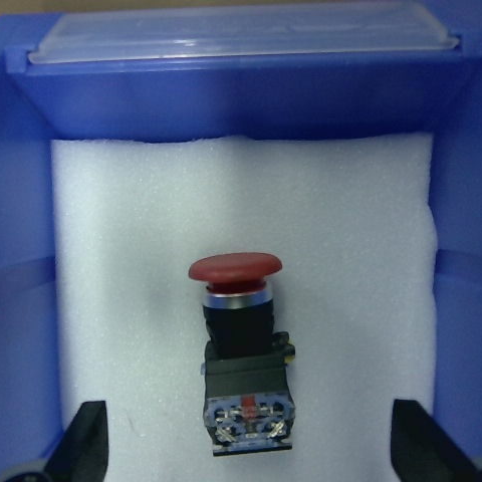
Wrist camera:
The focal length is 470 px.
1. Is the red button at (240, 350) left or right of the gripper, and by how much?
Left by 0.003 m
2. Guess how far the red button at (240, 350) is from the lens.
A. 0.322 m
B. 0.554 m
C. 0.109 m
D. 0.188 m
D
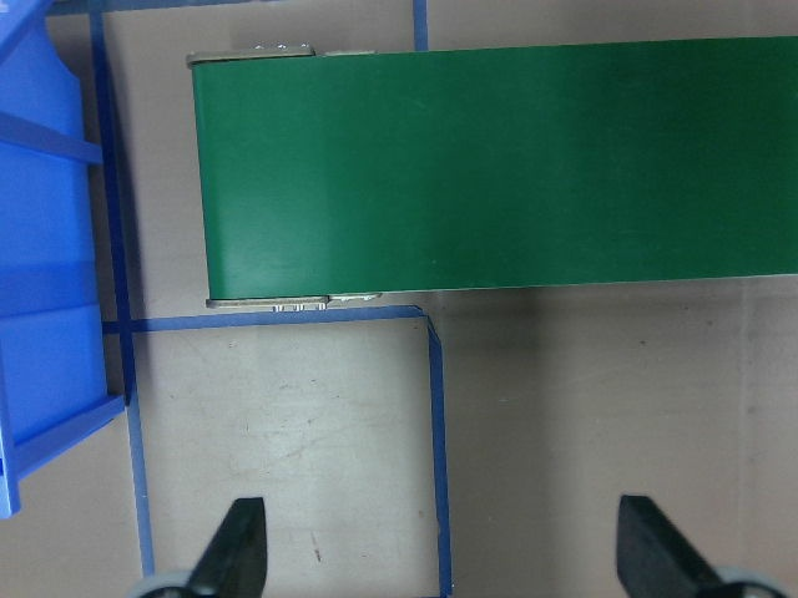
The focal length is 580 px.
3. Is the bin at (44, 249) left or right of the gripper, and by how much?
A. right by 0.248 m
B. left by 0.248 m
B
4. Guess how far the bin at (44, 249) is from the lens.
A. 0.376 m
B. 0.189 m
A
